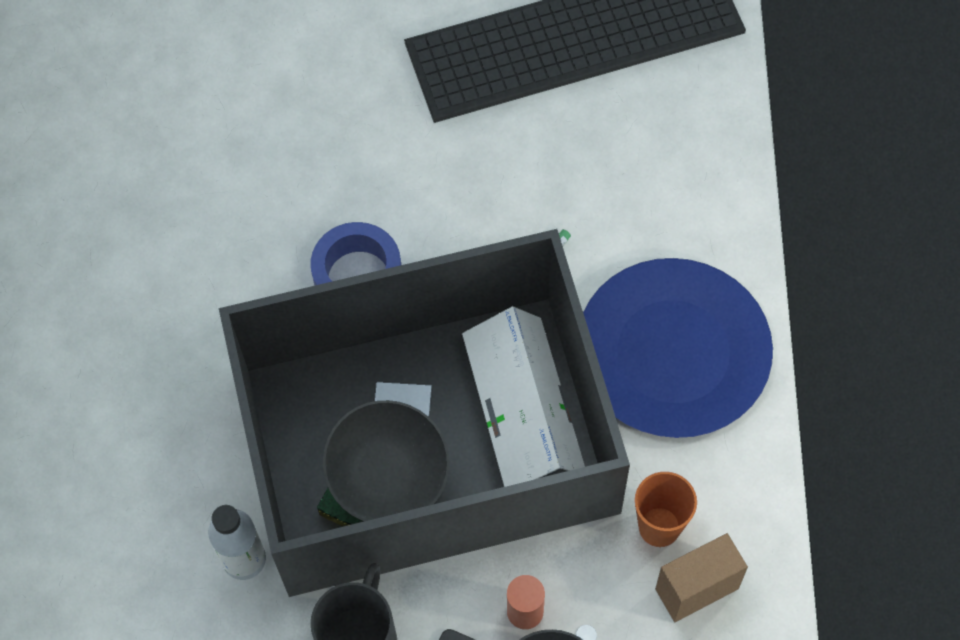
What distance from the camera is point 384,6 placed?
7.912 ft

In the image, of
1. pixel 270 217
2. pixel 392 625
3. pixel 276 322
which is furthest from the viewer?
pixel 270 217

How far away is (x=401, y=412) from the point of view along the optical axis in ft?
6.86

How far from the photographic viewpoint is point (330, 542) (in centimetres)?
193.6

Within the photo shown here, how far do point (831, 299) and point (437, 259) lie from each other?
1.03 metres

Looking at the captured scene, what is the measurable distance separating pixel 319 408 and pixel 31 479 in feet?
1.16

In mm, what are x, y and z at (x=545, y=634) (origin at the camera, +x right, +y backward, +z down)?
(73, -2011, 353)

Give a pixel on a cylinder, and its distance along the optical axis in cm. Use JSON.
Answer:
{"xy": [525, 602], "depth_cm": 199.1}

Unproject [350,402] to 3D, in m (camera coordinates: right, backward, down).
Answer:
(-0.157, -2.171, 0.100)

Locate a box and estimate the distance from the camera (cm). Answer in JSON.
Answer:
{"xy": [522, 397], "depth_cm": 208.2}

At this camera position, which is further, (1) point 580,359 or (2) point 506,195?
(2) point 506,195

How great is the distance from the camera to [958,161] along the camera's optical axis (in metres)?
2.99

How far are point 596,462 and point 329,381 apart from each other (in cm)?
33.9

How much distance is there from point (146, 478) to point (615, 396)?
22.42 inches

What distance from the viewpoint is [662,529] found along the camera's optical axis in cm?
200.3

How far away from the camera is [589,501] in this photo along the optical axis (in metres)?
2.04

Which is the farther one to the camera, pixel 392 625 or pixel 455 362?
pixel 455 362

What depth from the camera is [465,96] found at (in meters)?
2.33

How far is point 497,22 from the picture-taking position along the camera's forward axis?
2.38m
